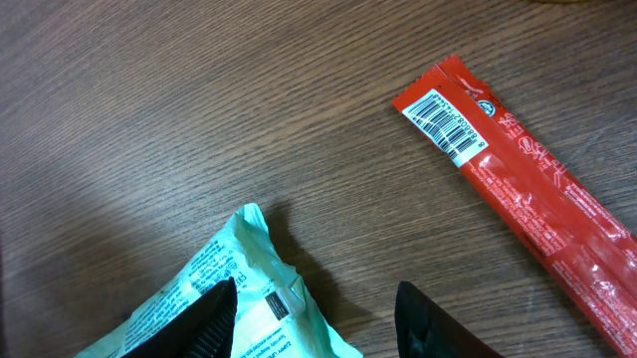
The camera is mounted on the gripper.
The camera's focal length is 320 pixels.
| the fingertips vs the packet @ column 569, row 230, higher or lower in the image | lower |
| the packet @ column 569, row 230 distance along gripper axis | 0.8 inches |
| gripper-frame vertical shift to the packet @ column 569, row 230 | up by 0.4 inches |
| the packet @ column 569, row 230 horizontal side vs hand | right |
